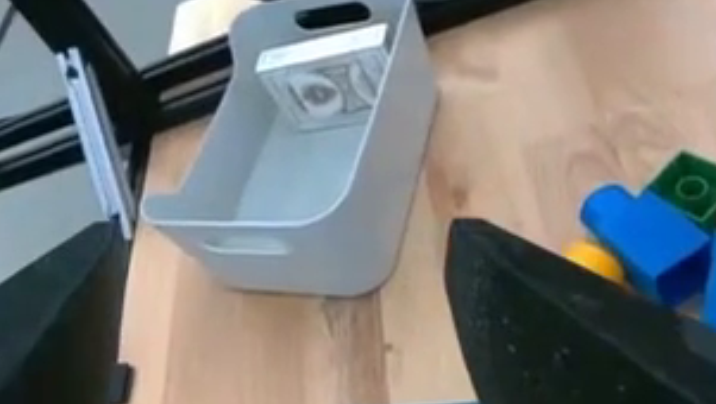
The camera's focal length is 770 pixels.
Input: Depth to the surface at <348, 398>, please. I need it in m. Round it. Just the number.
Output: 0.42
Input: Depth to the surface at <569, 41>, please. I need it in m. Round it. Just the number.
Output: 0.51
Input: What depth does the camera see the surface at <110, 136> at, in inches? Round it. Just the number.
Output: 22
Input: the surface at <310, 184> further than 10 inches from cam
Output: Yes
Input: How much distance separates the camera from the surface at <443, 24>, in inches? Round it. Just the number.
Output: 22
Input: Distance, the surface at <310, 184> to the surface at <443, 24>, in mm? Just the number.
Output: 155
